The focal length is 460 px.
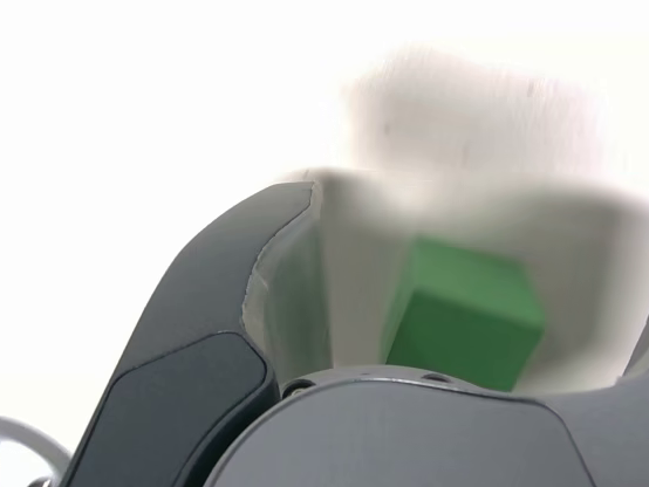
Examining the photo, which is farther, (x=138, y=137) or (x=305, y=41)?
(x=138, y=137)

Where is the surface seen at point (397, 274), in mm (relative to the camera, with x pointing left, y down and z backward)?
(-28, 12, -175)

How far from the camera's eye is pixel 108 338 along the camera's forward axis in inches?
8.61

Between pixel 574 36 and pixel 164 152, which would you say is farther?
pixel 164 152

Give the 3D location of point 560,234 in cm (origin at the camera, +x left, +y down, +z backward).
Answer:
(-8.1, -0.3, -15.8)

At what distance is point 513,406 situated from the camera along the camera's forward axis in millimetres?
58

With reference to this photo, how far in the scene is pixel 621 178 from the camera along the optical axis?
0.483 ft

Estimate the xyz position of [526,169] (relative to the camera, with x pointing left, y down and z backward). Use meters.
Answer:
(-0.067, -0.025, -0.151)

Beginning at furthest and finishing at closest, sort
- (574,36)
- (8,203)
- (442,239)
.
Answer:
(8,203), (442,239), (574,36)

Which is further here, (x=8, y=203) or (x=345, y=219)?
(x=8, y=203)

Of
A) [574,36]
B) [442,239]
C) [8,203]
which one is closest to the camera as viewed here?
[574,36]

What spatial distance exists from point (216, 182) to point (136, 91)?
4.4cm

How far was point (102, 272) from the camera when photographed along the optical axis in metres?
0.202

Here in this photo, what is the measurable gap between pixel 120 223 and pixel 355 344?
0.363 feet

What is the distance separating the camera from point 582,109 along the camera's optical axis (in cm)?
14.1

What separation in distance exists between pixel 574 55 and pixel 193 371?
0.452ft

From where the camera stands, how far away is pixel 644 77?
0.134 meters

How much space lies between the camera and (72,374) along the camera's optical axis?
9.20 inches

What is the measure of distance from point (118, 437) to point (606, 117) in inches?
6.06

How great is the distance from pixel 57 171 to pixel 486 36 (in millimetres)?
170

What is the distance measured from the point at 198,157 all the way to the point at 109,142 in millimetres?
37

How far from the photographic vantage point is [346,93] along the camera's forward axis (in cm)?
15.2

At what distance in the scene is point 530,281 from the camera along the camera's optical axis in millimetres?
167
